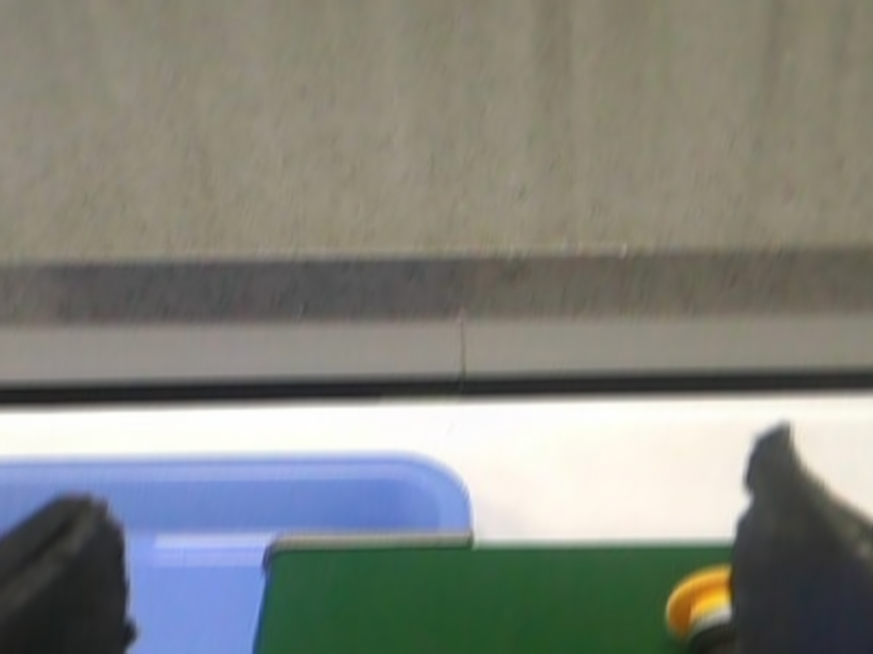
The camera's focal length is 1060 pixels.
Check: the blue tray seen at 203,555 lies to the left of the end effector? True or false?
true
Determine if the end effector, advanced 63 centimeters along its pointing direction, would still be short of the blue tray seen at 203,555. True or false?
false
